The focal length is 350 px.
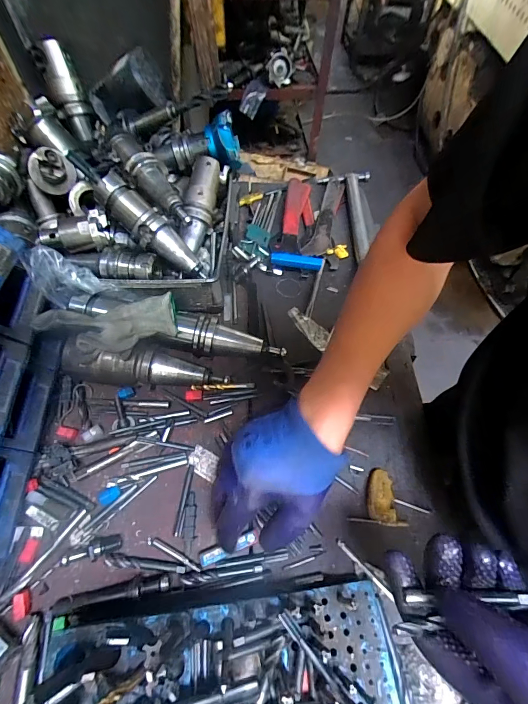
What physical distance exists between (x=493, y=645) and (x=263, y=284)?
495 mm

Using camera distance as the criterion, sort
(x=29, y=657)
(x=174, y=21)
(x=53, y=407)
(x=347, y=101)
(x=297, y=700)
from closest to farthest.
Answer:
(x=297, y=700) → (x=29, y=657) → (x=53, y=407) → (x=174, y=21) → (x=347, y=101)

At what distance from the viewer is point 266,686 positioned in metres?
0.294

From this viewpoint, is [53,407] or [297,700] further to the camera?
[53,407]

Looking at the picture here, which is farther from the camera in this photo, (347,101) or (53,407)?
(347,101)

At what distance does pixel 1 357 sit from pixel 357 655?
47.1 cm

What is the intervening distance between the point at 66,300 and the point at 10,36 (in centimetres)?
43.6

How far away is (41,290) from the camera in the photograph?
17.52 inches

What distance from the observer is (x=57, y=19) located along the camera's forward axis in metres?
0.602

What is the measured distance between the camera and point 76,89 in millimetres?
600

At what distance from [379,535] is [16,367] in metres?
0.455

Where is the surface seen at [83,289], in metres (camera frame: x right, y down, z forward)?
(-0.245, -0.084, 0.480)

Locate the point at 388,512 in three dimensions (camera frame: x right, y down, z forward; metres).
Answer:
(0.144, 0.186, 0.409)

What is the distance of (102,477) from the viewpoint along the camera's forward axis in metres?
0.426

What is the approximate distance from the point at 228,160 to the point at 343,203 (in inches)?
9.28

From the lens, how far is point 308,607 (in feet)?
1.114

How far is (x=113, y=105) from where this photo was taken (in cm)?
65.4

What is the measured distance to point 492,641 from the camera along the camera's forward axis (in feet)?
0.644

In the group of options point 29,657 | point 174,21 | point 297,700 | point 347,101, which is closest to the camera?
point 297,700

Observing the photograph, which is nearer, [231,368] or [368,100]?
[231,368]

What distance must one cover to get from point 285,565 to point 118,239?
1.604 feet

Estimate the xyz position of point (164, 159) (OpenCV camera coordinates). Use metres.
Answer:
(-0.165, -0.320, 0.589)

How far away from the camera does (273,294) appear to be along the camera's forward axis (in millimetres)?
589
